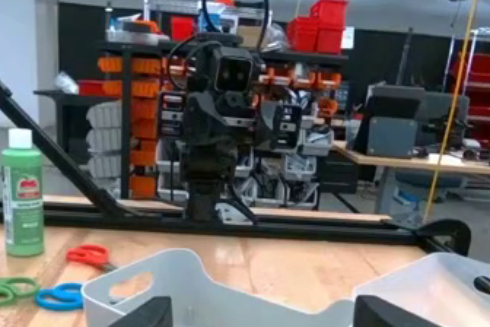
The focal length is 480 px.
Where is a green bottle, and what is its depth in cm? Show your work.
Location: (21, 158)
Edges: (20, 128), (24, 255)
Span in pixels = √((24 - 20)² + (255 - 128)²) = 127 px
True span ≈ 16.2 cm
Depth = focal length · true span / span in pixels = 480 · 16.2 / 127 = 61.2 cm
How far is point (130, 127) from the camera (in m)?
2.512
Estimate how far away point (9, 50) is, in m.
4.367
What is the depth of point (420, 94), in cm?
221.3
